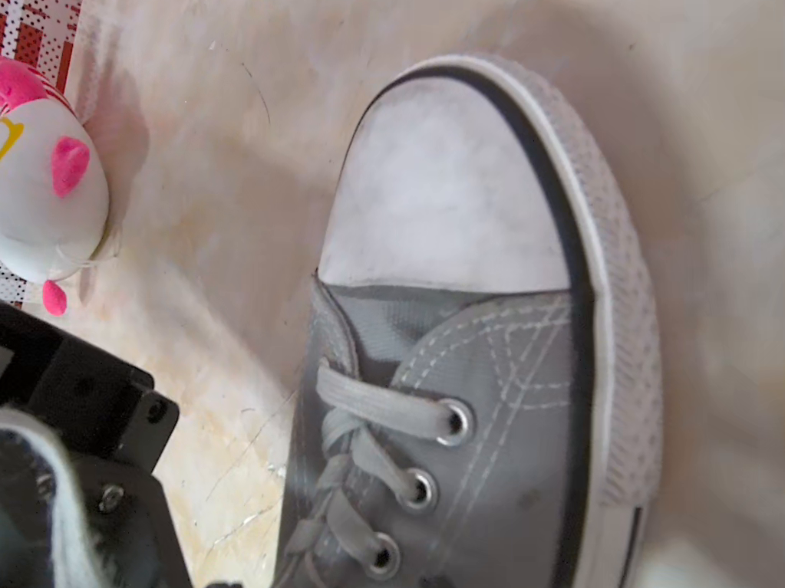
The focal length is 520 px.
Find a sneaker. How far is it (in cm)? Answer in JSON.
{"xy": [477, 438], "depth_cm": 10.5}
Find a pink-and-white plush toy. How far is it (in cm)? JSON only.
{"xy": [37, 167], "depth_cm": 34.2}
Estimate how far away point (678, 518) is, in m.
0.109
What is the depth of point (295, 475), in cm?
13.7
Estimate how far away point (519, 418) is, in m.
0.101
